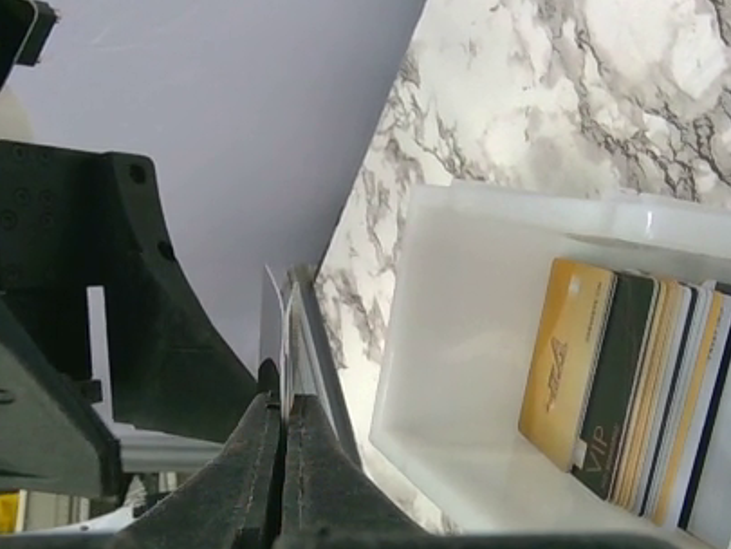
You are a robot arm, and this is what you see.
**Question:** 600 millimetres: is pixel column 730, row 266 farther than that from the camera?
**Answer:** No.

**Question:** quick q: pixel column 497, row 141 under 600 millimetres from the cam?
**Answer:** Yes.

**Question:** Pixel column 565, row 452 is how far from the camera?
**Answer:** 299 millimetres.

**Question:** Give the depth of pixel column 118, row 170 relative to the camera.
**Answer:** 253 millimetres.

**Question:** Give the 3D distance separating pixel column 565, row 452 and pixel column 318, row 53.
**Answer:** 388 millimetres.

**Question:** Depth check: which is nearer the camera, pixel column 302, row 463 or pixel column 318, row 53?
**Answer:** Pixel column 302, row 463.

